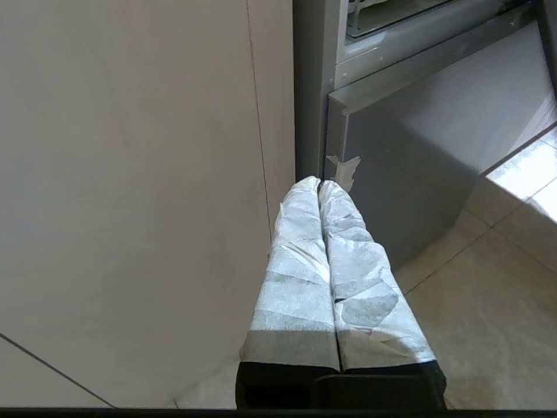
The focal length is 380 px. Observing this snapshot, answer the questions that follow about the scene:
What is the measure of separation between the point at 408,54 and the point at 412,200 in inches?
15.20

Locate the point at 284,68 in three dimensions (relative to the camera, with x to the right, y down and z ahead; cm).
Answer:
(0.7, -19.8, 53.8)

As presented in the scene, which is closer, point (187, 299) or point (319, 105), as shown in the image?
point (319, 105)

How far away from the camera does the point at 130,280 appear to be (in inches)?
24.59

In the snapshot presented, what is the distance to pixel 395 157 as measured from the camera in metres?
0.728

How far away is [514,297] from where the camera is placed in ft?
4.027

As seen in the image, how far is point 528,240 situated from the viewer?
1.341 metres

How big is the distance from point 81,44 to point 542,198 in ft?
5.278

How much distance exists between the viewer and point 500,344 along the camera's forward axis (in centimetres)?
114.4

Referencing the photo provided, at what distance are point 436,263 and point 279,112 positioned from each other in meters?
0.959

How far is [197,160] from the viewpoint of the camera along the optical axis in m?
0.545

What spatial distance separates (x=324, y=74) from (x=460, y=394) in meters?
0.984

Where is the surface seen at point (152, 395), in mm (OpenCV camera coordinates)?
(-325, 478, 982)

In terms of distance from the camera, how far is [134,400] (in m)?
0.940

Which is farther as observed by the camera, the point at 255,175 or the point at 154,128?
the point at 255,175

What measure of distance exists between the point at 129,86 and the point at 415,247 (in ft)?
3.436

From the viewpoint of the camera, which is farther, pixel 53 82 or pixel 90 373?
pixel 90 373

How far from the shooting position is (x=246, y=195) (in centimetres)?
66.6

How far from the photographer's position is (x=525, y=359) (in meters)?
1.118

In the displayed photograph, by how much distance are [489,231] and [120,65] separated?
1359mm

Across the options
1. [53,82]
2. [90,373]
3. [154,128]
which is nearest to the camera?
[53,82]

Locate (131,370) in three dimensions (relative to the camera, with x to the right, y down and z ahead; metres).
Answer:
(-0.317, 0.349, 0.829)

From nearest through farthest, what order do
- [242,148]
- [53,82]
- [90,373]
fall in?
[53,82]
[242,148]
[90,373]
